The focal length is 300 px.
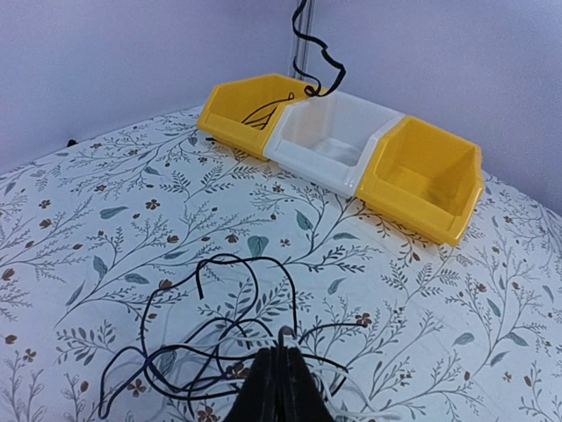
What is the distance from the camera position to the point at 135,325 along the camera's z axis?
7.53 inches

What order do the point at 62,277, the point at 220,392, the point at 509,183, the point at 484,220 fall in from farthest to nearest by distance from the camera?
the point at 509,183
the point at 484,220
the point at 62,277
the point at 220,392

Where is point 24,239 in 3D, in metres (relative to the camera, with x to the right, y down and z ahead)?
(-0.265, 0.034, 0.233)

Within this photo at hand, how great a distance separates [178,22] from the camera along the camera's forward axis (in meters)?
0.455

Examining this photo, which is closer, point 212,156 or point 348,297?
point 348,297

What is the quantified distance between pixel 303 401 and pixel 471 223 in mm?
369

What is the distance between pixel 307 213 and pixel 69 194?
0.282 metres

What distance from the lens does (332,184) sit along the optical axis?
0.315 meters

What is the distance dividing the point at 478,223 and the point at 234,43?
0.567 m

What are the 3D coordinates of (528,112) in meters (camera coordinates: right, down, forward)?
(0.471, -0.177, 0.409)

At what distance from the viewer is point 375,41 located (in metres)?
0.574

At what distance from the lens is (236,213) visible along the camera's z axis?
30.7cm

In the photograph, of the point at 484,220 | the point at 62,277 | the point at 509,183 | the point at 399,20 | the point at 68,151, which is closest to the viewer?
the point at 62,277

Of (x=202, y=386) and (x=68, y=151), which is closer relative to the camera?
(x=202, y=386)

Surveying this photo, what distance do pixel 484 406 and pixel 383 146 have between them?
261 mm

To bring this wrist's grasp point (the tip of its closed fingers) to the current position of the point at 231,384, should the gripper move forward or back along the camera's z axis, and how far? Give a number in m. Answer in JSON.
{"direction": "forward", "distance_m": 0.075}

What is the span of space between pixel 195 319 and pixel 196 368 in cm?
3.9

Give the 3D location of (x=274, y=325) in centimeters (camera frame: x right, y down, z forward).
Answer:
(-0.3, 8.7, 20.8)

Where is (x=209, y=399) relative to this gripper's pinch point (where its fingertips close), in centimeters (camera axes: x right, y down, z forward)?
(-4.4, 6.9, 6.5)

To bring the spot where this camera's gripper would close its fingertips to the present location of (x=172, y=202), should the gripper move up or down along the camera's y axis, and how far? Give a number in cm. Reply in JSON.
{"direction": "up", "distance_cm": 5.6}

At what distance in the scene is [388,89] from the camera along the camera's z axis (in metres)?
0.602

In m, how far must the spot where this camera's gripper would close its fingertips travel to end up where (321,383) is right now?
0.108

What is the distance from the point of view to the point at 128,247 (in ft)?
0.823

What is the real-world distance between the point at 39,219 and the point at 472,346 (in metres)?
0.445

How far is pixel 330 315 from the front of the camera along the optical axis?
220 mm

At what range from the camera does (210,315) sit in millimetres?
209

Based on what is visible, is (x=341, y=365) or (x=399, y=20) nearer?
(x=341, y=365)
